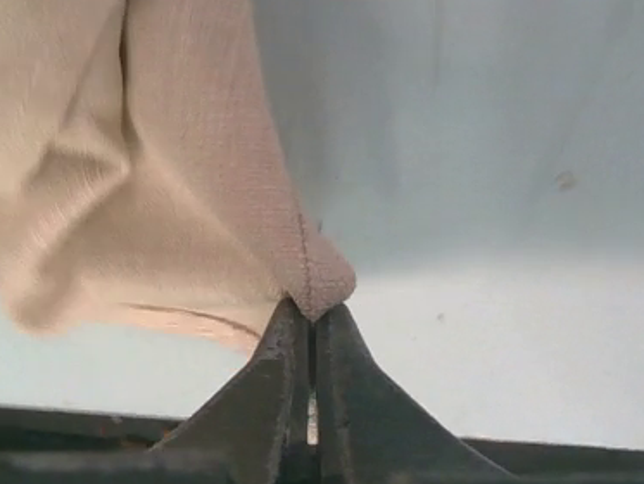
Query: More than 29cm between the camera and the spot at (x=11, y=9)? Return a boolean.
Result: False
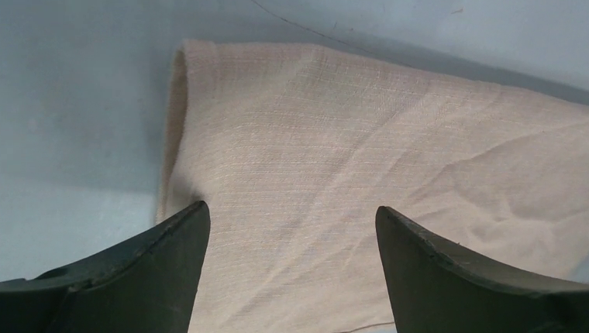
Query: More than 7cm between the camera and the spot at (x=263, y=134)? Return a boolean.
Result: True
